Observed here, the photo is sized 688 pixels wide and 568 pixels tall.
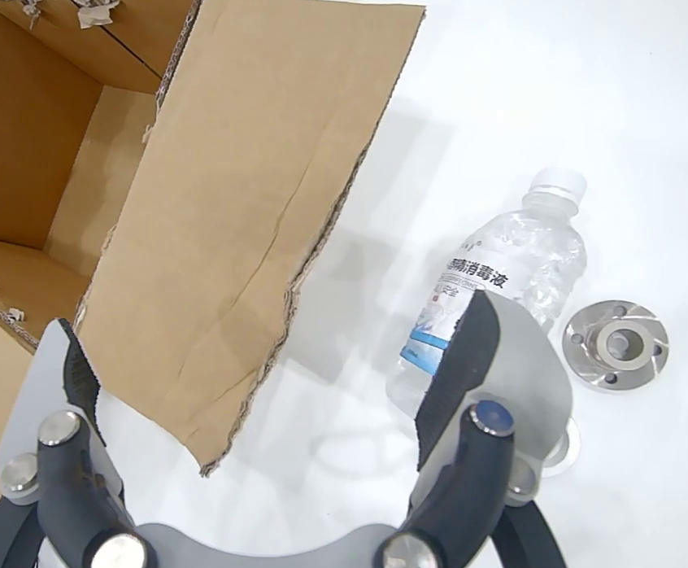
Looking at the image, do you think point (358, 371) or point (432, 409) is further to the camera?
point (358, 371)

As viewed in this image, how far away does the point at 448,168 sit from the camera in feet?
1.029

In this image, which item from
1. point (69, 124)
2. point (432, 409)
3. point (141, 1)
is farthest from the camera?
point (69, 124)

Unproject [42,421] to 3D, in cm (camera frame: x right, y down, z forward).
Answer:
(-6.1, 2.9, 7.2)

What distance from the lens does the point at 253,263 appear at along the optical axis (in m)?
0.183

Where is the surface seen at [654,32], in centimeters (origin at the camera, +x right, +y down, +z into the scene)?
(21.8, -17.4, 28.2)

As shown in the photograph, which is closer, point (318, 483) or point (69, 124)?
point (318, 483)

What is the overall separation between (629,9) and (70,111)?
1.776ft

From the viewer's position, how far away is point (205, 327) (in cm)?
18.8

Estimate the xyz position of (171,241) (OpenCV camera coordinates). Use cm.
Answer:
(-9.1, -2.0, 19.5)

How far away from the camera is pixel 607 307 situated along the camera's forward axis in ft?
0.888

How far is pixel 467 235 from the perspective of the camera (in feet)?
0.997

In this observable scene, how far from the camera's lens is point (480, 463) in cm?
7.2

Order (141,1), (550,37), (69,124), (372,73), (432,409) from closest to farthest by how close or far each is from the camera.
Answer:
(432,409)
(372,73)
(141,1)
(550,37)
(69,124)

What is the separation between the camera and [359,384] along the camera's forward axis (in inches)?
12.42

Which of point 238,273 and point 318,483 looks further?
point 318,483

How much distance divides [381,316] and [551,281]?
0.391ft

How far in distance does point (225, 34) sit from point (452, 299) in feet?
0.648

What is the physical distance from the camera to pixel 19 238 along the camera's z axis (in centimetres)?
41.2

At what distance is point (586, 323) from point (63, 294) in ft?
1.349

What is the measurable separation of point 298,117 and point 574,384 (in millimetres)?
241

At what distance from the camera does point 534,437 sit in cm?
8.4

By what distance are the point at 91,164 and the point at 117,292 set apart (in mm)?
326
